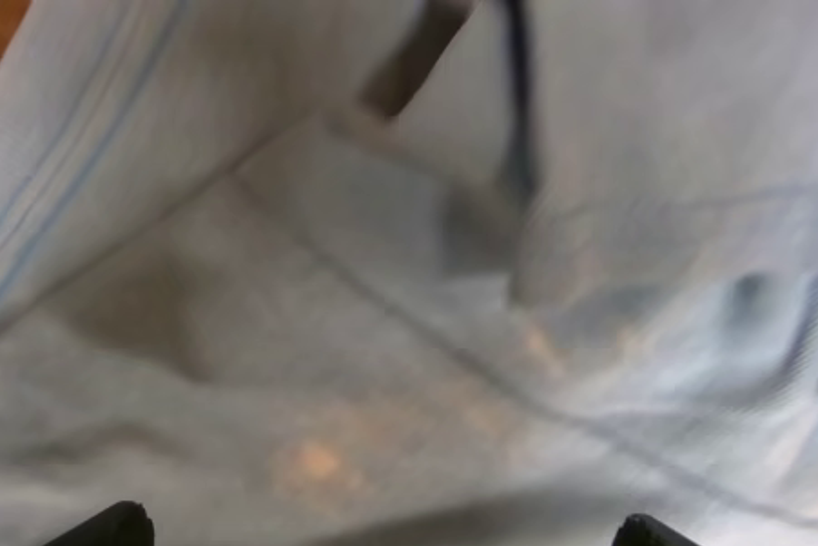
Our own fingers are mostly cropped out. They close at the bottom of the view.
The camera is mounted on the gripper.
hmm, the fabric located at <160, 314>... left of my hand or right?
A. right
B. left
B. left
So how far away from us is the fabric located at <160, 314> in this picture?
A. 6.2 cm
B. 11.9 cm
B. 11.9 cm
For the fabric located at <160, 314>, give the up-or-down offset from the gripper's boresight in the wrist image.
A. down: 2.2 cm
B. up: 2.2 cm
B. up: 2.2 cm
